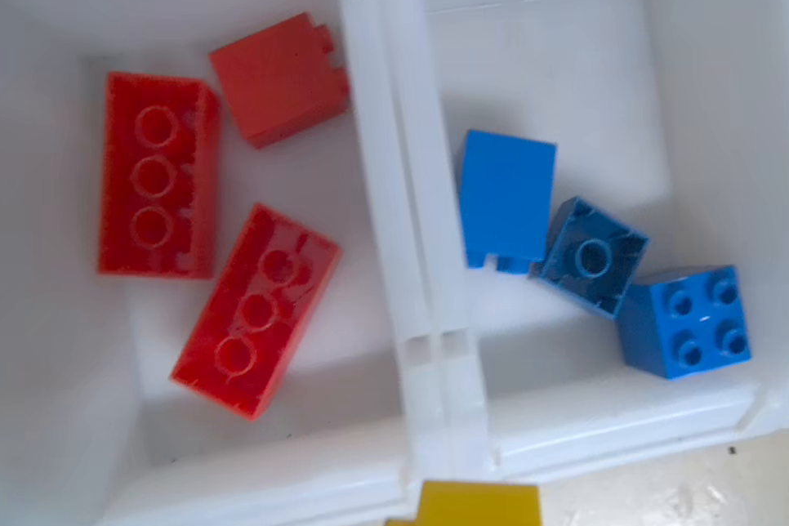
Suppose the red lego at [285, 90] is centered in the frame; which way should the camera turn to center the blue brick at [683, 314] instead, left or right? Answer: Right
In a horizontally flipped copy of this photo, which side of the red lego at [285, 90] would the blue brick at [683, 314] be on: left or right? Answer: Left
